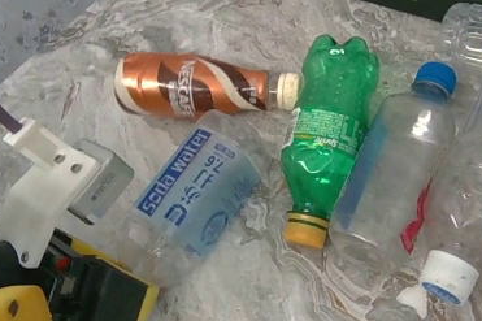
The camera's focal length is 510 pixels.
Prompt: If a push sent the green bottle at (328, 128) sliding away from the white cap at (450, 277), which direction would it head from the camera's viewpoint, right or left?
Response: Left.

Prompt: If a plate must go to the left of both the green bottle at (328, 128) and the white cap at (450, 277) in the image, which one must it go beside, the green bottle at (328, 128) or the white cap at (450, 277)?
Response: The green bottle.

